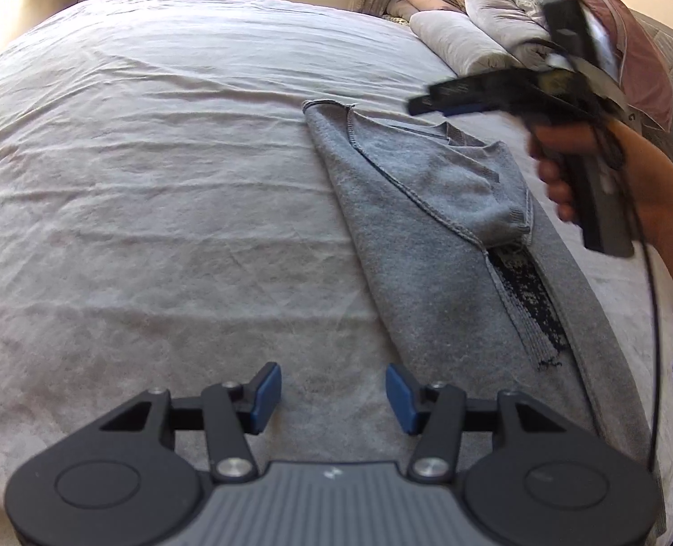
Quick one: depth of the grey sweater at <426, 243>?
246 millimeters
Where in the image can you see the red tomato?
Not in view
